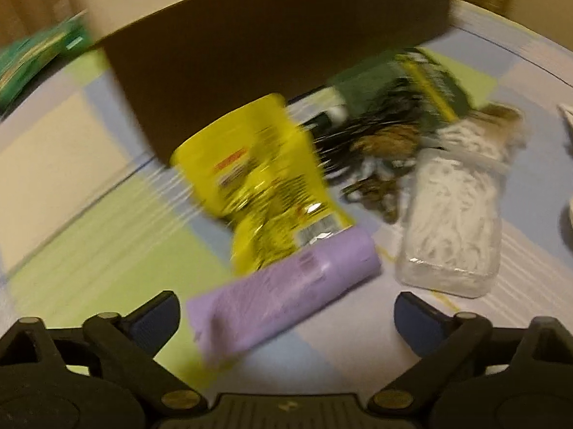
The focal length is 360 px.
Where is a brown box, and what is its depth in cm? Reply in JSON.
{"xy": [276, 43], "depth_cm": 23.8}
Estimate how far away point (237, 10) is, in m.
0.203
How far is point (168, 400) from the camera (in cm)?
6.1
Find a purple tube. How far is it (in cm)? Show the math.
Position in the image: (285, 287)
Edges: (194, 337), (378, 255)
Apparent size = √((378 - 194)² + (337 - 255)²) = 201 px
True size ≈ 10.6 cm
Distance = focal length · true size / apparent size = 360 · 10.6 / 201 = 19.0 cm
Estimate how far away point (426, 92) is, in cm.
25.6
